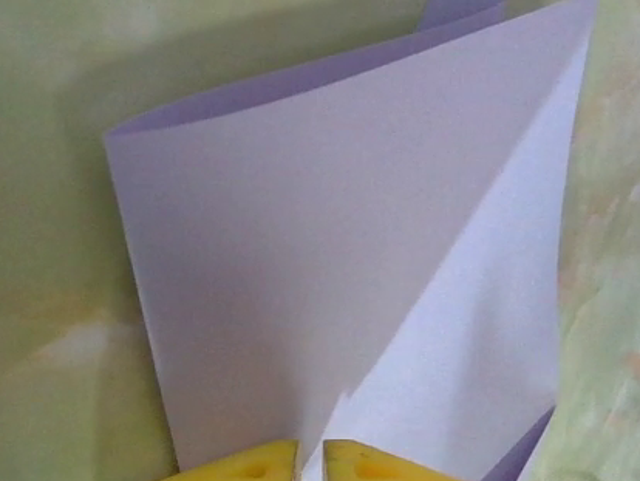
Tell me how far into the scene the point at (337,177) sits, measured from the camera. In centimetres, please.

Approximately 8.5 centimetres.

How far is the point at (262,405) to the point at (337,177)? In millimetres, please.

Best guess: 34 millimetres.

